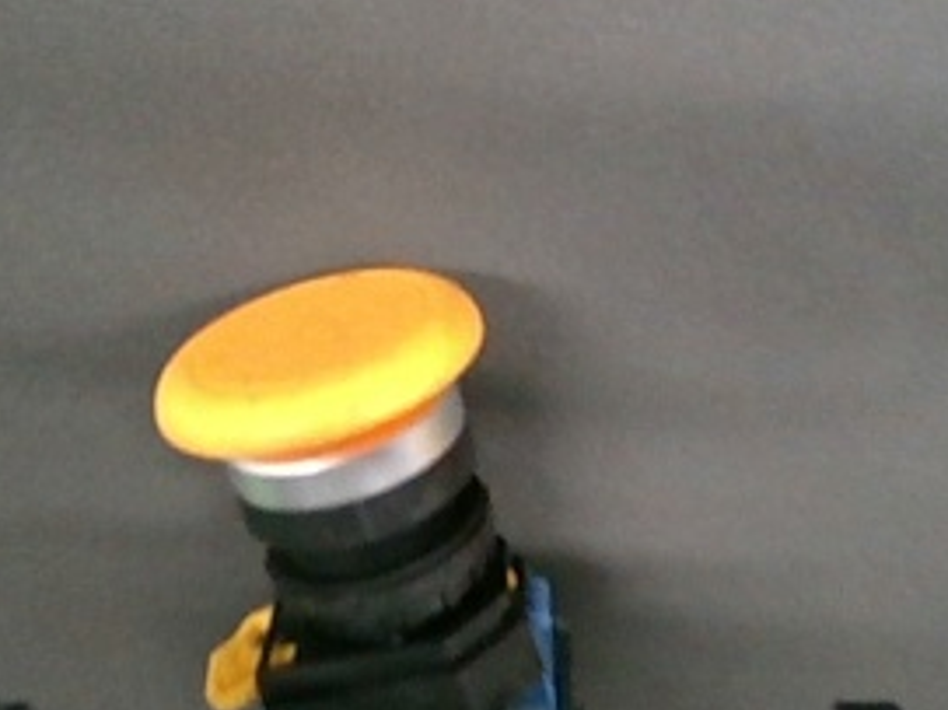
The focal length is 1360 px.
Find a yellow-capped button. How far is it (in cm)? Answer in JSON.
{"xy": [334, 358], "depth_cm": 15.5}
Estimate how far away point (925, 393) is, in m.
0.18
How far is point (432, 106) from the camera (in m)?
0.17
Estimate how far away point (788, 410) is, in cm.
18.1
